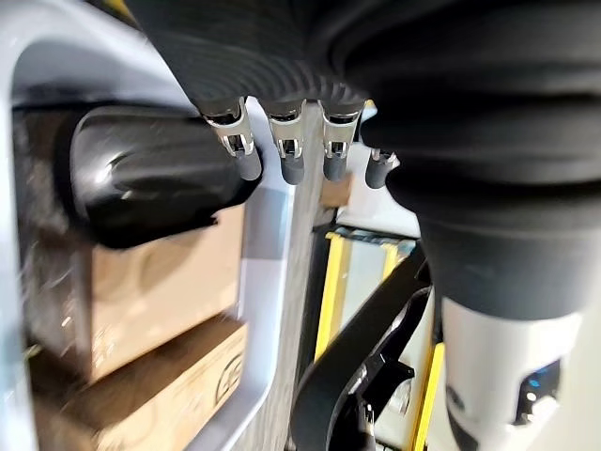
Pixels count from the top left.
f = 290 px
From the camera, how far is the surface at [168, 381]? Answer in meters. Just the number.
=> 0.419
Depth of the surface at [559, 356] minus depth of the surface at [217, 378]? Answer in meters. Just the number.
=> -0.479
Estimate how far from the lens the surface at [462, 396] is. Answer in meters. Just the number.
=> 0.077
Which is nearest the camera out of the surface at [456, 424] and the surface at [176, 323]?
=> surface at [456, 424]
